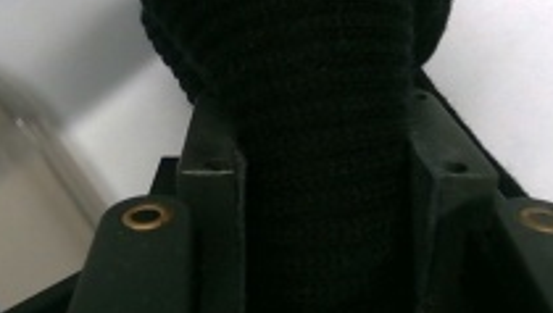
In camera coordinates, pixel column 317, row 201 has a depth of 82 millimetres.
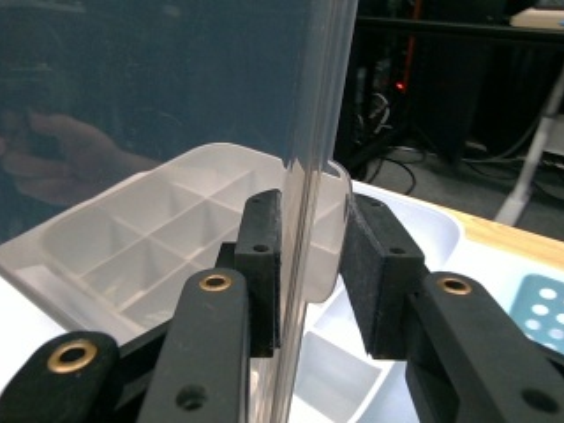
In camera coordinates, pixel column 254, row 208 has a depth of 97 millimetres.
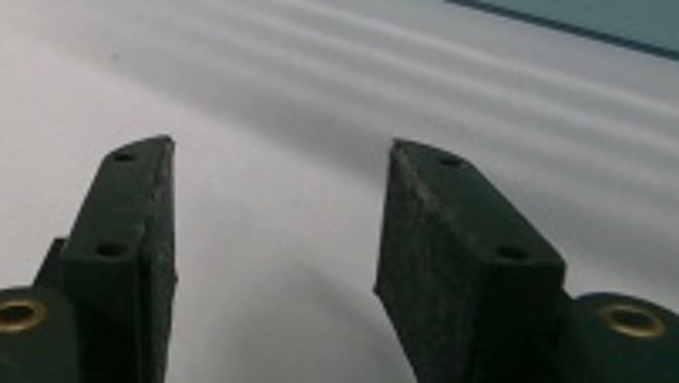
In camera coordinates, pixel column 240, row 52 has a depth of 155 millimetres.
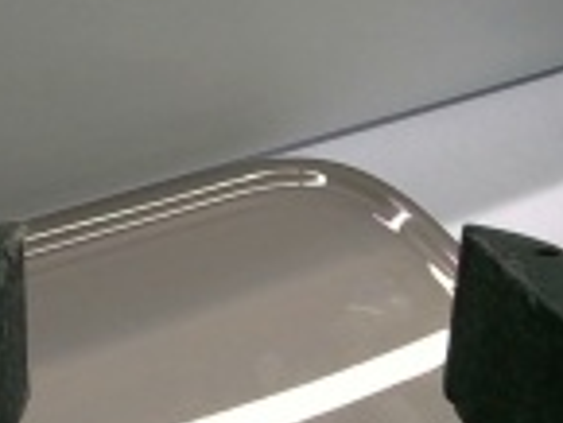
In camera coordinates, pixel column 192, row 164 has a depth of 227 millimetres.
